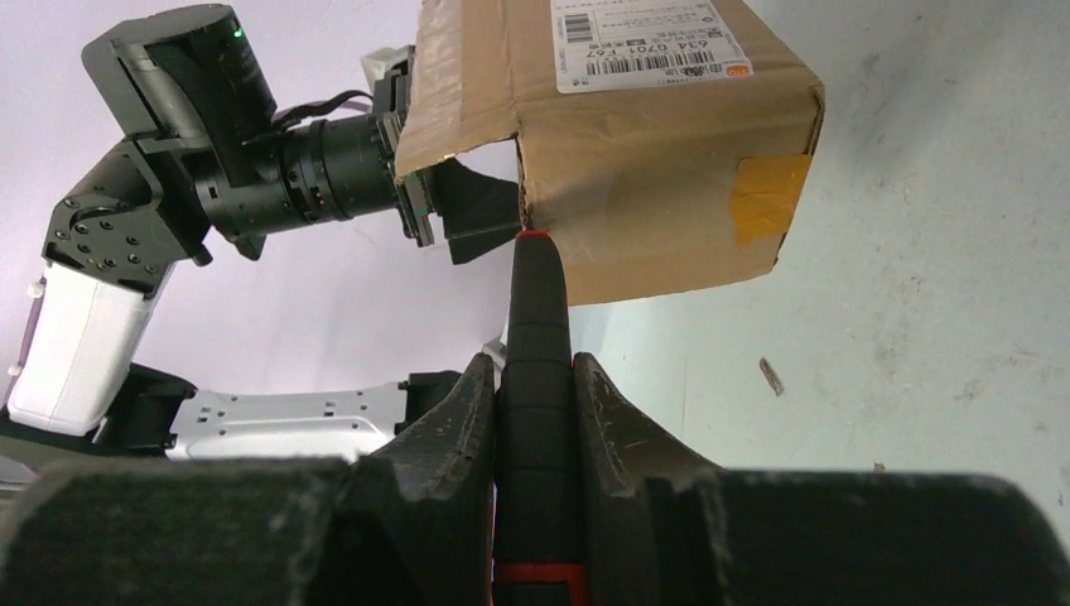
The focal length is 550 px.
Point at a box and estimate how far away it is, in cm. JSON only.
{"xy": [651, 97], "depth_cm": 19.6}
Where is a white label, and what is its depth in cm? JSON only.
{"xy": [630, 43], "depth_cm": 22.2}
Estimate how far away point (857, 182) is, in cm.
29.5
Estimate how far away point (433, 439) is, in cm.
9.0
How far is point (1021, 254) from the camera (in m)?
0.216
